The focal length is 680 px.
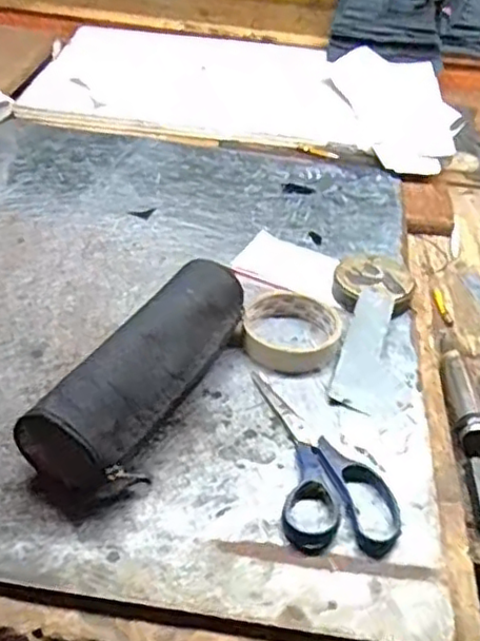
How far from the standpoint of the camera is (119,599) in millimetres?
407

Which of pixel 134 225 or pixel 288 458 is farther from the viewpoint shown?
pixel 134 225

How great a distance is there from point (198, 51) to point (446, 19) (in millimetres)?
421

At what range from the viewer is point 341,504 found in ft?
1.508

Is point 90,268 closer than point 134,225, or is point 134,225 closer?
point 90,268

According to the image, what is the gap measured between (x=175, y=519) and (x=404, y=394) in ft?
0.707

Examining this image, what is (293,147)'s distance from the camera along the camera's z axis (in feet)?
2.953

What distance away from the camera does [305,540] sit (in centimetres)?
44.1

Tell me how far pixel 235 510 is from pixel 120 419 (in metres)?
0.097

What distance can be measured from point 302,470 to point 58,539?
0.167 metres

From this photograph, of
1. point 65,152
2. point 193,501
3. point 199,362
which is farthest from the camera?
point 65,152

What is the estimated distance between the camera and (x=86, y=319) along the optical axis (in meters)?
0.606

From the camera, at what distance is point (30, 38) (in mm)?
1085

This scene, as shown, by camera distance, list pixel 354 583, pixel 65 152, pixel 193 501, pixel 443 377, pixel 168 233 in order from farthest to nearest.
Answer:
1. pixel 65 152
2. pixel 168 233
3. pixel 443 377
4. pixel 193 501
5. pixel 354 583

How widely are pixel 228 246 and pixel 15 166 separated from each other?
11.79 inches

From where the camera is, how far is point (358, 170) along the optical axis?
0.876 metres

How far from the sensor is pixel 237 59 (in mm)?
1059

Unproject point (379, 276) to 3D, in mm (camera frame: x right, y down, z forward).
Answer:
(133, -42, 650)

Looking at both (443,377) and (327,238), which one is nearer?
(443,377)

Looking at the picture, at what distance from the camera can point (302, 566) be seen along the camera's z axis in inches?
16.80

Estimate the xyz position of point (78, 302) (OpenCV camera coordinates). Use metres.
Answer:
(-0.148, -0.017, 0.625)

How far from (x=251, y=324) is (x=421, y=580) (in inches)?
10.33

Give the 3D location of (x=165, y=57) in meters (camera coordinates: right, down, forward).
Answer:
(-0.117, -0.413, 1.054)
